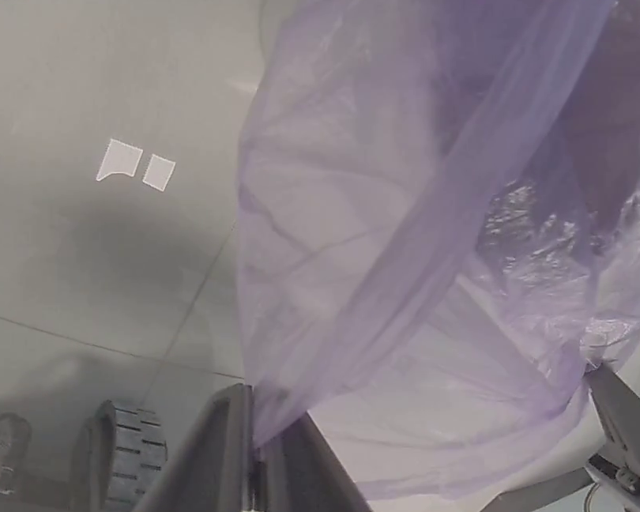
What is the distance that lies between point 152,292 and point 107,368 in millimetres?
106

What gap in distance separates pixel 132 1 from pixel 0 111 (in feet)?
0.449

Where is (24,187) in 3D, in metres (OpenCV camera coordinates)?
(-0.240, -0.049, 0.278)

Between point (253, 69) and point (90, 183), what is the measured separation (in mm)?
168

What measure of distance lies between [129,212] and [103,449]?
0.783ft

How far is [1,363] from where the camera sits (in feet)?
1.114

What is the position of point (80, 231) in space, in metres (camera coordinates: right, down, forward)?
(-0.204, -0.015, 0.316)

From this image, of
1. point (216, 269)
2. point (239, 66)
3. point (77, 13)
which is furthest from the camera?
point (216, 269)

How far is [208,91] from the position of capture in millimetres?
306

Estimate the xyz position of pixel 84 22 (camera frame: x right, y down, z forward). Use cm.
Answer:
(-17.3, -17.2, 24.1)

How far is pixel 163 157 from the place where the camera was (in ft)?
1.041

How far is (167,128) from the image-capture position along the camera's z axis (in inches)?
12.08

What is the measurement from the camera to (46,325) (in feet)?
1.120

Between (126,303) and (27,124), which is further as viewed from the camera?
(126,303)

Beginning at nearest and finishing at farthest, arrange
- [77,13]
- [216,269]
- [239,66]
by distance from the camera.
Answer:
[77,13] < [239,66] < [216,269]

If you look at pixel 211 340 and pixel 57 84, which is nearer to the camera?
pixel 57 84

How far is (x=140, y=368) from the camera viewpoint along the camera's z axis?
40.9 cm

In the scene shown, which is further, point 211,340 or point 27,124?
point 211,340

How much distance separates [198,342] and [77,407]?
161mm

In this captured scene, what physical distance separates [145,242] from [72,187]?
8.2 cm

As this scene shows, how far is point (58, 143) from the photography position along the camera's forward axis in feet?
0.901

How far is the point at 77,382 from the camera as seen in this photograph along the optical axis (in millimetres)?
386

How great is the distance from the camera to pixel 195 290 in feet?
1.284
